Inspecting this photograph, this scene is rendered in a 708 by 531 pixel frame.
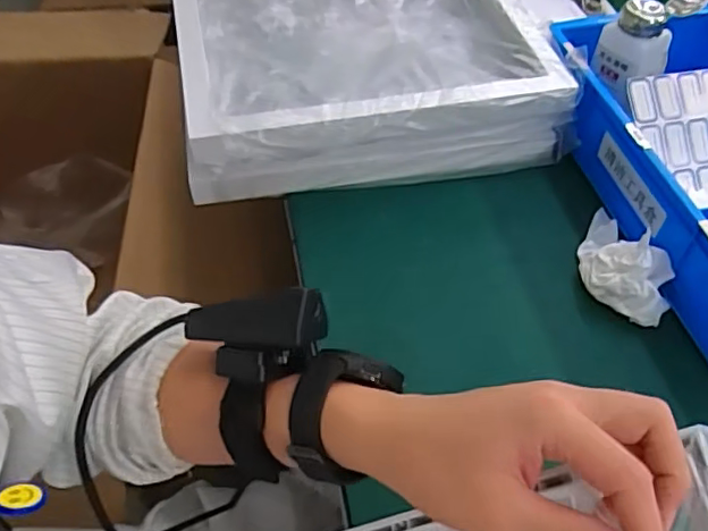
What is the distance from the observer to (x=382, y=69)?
55.2 cm

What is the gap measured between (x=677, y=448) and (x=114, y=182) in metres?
0.85

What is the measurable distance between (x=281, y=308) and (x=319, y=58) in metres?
0.34

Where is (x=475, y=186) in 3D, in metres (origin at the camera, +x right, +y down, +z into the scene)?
(0.107, -0.070, 0.541)

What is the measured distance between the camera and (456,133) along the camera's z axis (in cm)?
52.1

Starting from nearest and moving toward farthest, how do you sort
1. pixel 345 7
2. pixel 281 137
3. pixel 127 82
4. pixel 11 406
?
pixel 11 406 → pixel 281 137 → pixel 345 7 → pixel 127 82

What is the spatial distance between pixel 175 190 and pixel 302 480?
0.52 m

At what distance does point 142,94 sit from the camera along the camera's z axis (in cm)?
86.4

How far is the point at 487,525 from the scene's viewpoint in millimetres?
266

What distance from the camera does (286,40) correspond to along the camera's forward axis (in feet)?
1.95

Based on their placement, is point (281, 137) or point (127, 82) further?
point (127, 82)

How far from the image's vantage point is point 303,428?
0.32m

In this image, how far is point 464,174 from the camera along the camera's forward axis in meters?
0.55

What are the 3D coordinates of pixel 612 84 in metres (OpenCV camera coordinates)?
(0.231, -0.162, 0.532)

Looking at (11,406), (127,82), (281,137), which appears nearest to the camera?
(11,406)

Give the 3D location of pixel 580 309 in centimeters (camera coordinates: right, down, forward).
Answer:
(17.5, 3.4, 47.3)

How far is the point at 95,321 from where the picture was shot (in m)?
0.38

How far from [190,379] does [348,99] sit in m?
0.25

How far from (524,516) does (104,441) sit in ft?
0.80

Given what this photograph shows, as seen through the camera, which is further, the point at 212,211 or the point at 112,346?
the point at 212,211

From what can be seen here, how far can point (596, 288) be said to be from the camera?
46.3cm

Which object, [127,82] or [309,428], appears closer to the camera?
[309,428]

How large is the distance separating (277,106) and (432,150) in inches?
5.28
